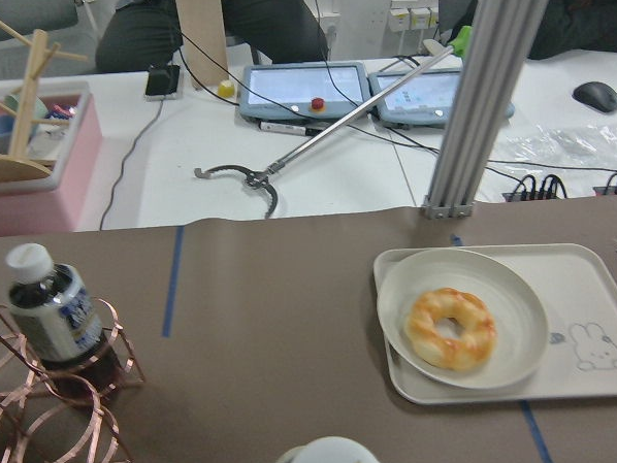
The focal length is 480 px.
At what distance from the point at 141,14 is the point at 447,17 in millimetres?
1004

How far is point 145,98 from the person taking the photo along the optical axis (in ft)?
3.798

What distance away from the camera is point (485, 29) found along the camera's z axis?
518mm

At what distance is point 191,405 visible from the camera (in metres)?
0.516

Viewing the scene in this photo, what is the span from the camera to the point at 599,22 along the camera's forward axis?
128.4cm

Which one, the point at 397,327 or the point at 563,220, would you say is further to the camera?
the point at 563,220

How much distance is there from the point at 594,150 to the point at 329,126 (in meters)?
0.553

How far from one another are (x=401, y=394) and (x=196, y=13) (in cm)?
93.8

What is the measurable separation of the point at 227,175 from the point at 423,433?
2.049 ft

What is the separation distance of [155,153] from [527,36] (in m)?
0.739

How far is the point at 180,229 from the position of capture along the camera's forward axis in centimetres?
70.3

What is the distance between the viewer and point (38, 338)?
15.92 inches

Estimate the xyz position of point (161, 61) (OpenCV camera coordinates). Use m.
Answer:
(-0.421, -0.487, 1.373)

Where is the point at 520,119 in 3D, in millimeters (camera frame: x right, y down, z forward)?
(475, -252, 1087)

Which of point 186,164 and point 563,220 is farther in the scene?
point 186,164

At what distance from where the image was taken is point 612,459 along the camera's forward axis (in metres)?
0.478

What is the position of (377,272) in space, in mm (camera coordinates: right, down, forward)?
(90, 54, 633)

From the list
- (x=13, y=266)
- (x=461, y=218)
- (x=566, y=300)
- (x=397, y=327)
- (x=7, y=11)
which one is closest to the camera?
(x=13, y=266)

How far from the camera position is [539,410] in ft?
1.682

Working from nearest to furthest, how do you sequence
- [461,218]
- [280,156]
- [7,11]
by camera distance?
[461,218]
[280,156]
[7,11]

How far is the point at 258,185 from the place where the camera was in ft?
3.013

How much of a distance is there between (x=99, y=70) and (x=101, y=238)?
81.6 cm

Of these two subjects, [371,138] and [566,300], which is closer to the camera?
[566,300]
